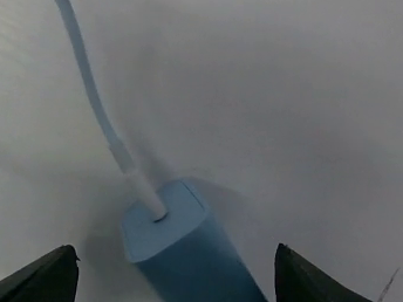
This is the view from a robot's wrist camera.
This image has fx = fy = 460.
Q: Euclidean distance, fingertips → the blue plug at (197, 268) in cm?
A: The fingertips are 2.8 cm from the blue plug at (197, 268).
